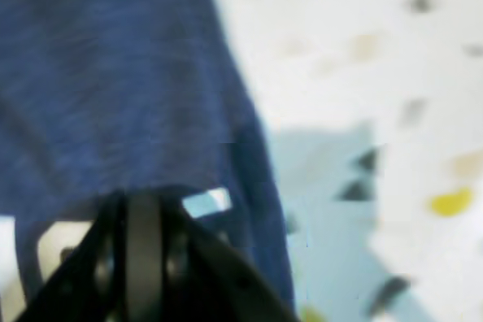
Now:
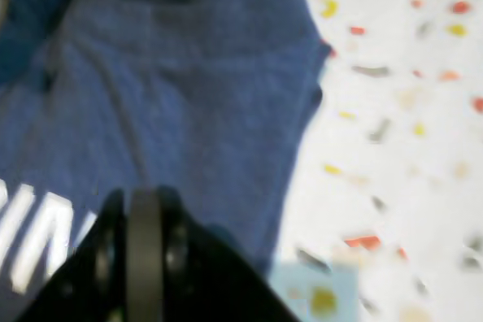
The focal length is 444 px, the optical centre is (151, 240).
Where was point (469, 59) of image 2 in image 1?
out of view
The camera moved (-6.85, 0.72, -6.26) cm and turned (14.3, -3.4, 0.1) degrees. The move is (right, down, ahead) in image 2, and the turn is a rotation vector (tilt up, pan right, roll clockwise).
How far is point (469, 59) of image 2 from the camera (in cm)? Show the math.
Same point in image 1: out of view, so can't triangulate
Estimated depth ≈ 21.8 cm
